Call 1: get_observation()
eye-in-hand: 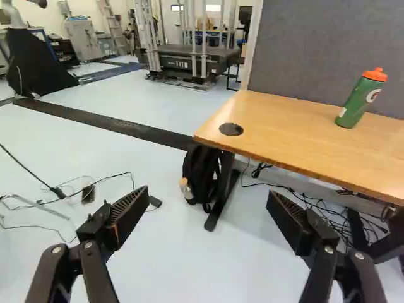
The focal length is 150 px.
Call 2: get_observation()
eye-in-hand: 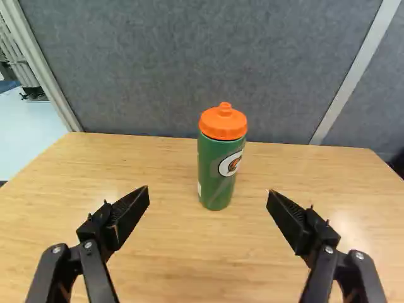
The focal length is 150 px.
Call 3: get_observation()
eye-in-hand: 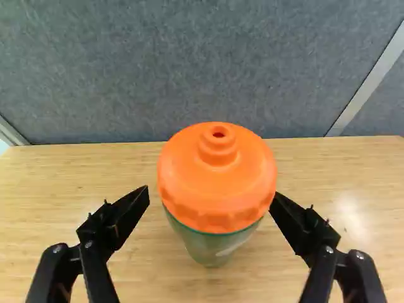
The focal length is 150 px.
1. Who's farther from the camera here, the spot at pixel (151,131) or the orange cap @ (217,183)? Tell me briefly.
The spot at pixel (151,131) is deeper.
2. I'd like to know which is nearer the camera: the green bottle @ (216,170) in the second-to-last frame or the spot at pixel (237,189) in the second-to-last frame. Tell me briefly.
The green bottle @ (216,170) in the second-to-last frame is nearer.
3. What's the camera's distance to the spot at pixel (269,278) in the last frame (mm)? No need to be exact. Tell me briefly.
Around 201 mm.
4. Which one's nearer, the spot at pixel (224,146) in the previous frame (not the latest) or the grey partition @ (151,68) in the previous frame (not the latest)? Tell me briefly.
The spot at pixel (224,146) in the previous frame (not the latest) sits closer.
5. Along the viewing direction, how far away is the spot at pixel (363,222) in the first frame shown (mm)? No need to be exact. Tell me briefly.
It's about 1008 mm away.
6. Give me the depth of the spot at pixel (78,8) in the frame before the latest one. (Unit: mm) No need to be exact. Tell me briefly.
Roughly 319 mm.
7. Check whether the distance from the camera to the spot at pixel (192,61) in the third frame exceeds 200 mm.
yep
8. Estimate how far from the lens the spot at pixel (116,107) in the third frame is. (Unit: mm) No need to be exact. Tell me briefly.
334 mm, roughly.
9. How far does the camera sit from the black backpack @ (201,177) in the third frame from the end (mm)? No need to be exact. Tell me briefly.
That's 956 mm.
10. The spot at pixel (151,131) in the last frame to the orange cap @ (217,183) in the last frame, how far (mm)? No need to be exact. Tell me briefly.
It's about 358 mm.
